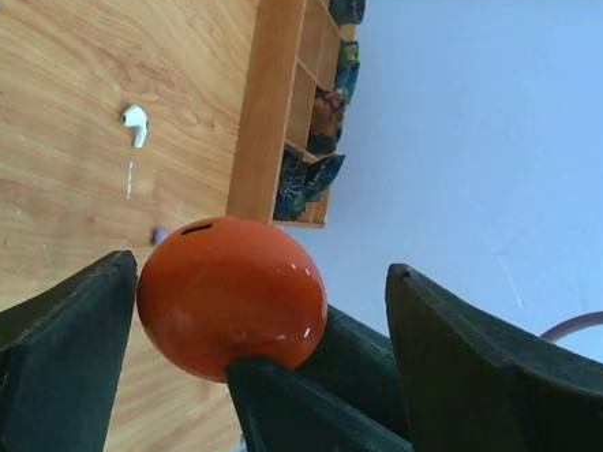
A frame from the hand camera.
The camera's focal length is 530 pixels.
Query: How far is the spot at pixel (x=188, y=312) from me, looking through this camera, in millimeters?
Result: 128
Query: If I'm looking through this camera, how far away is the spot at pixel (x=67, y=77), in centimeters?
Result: 29.5
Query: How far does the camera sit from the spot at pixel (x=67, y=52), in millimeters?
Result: 292
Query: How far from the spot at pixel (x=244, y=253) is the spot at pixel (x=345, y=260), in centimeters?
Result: 68.9
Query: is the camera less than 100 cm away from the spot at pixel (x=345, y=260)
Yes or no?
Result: yes
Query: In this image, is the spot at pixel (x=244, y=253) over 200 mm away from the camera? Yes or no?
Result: no
